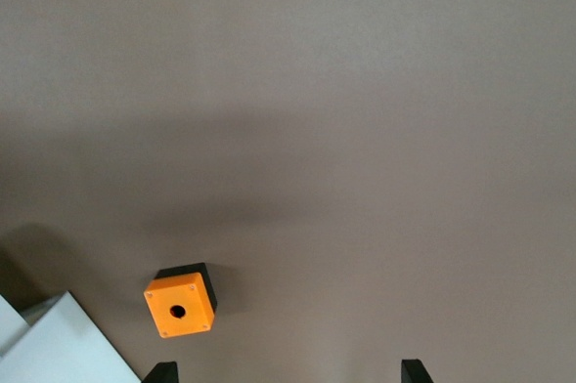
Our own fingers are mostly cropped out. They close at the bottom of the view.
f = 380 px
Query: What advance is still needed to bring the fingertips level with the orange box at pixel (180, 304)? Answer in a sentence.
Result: The remaining forward travel before the fingers are even with the orange box at pixel (180, 304) is 344 millimetres.
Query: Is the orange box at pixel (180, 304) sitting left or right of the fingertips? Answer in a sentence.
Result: To grasp the orange box at pixel (180, 304), the jaws have to slide left.
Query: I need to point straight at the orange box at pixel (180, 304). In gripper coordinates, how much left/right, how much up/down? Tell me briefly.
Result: It's 169 millimetres to the left and 84 millimetres down.
